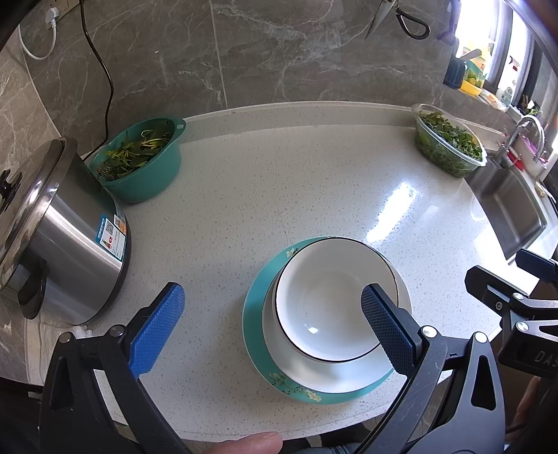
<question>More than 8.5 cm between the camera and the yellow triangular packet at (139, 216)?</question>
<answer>I'd need a view that shows the yellow triangular packet, and this one doesn't.</answer>
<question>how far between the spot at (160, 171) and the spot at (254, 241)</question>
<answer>Approx. 19.8 cm.</answer>
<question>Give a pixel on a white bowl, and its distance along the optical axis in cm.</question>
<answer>(335, 297), 17.2 cm</answer>
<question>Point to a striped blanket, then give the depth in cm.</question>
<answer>I don't see the striped blanket anywhere in the frame.</answer>
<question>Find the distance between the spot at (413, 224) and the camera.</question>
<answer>Approx. 29.8 cm.</answer>
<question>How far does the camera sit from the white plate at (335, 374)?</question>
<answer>Approx. 13.3 cm.</answer>
